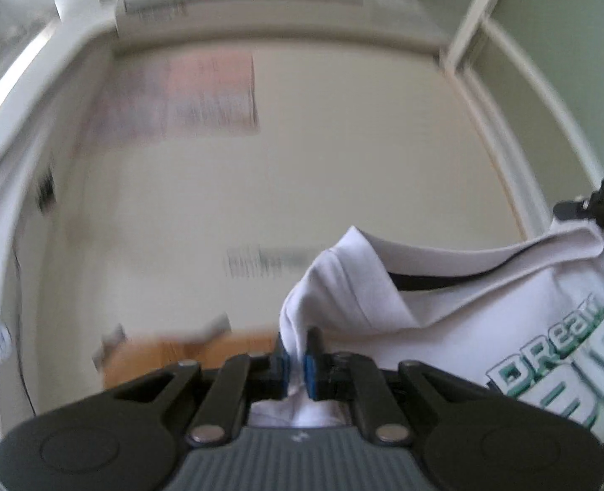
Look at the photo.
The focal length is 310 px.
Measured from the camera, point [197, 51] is 0.93 m away.
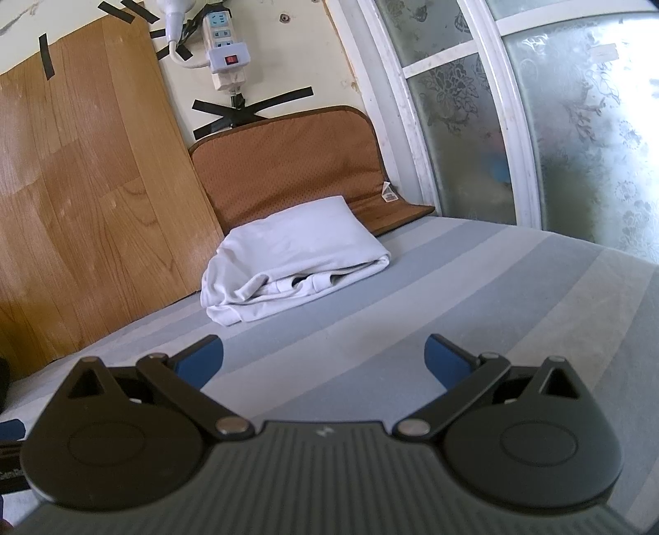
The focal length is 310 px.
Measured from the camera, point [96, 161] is 0.34 m away.
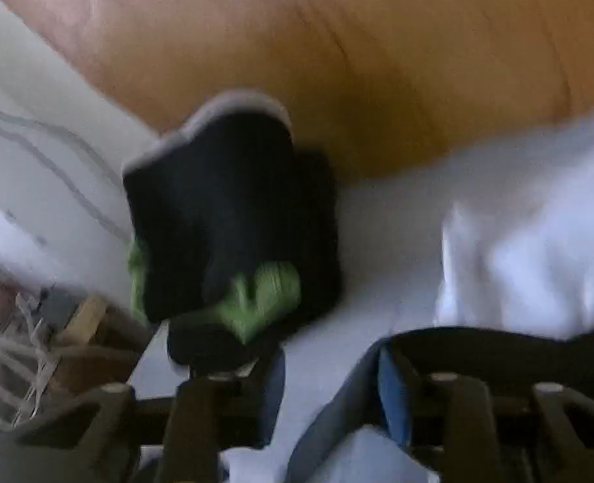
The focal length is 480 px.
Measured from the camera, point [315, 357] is 0.35 m away.
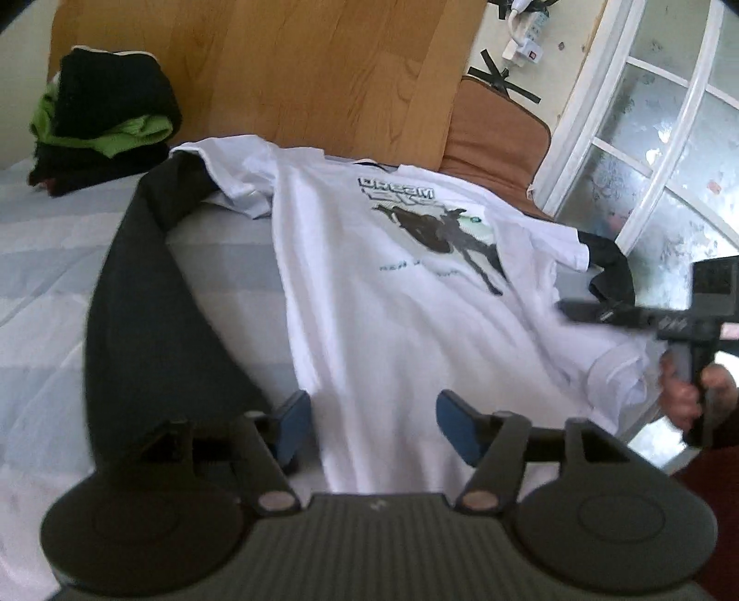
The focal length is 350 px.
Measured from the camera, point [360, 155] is 0.60 m away.
